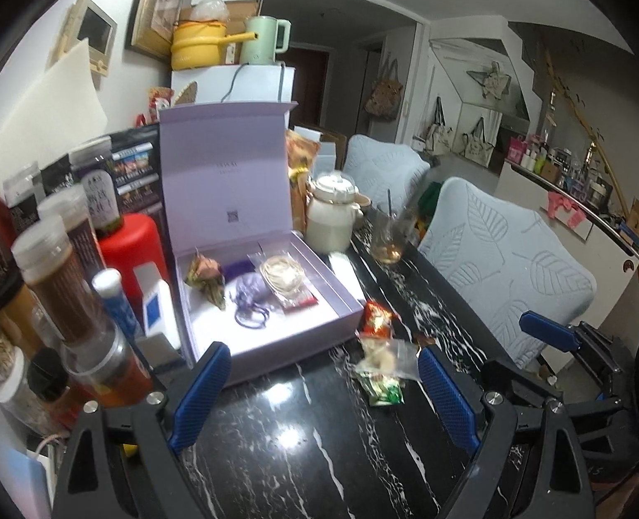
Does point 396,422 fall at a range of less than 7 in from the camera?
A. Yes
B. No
B
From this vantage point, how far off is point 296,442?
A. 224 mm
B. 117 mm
A
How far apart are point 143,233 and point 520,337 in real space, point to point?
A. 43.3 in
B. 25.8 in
B
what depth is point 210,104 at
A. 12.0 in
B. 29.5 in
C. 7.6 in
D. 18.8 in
A
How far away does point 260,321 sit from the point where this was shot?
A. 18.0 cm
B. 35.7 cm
B
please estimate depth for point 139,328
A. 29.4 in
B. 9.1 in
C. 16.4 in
B
